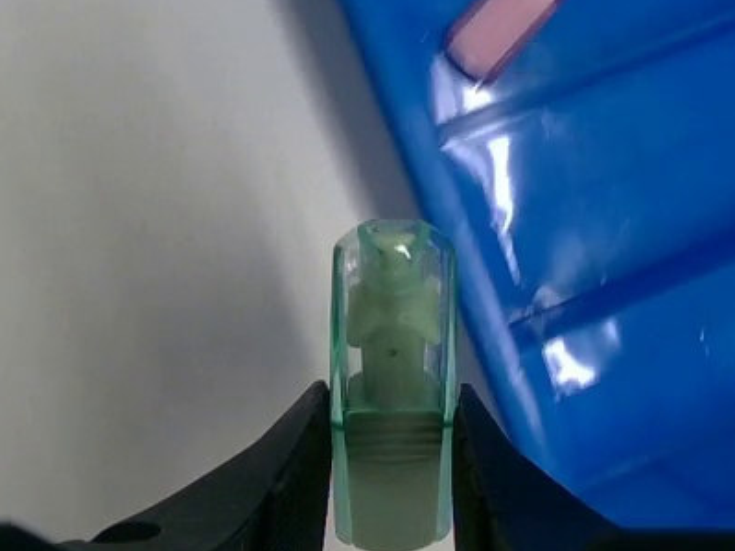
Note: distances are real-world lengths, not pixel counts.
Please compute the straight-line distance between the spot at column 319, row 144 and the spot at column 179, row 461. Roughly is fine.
146 mm
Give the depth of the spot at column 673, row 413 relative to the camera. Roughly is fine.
304 mm
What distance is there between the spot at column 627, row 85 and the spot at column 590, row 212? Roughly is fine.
54 mm
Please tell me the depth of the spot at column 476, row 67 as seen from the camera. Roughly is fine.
279 mm
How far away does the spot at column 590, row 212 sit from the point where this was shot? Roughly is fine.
299 mm
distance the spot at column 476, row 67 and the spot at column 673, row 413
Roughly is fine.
169 mm
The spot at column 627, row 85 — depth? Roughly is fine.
296 mm
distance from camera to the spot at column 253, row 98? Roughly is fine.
300 mm
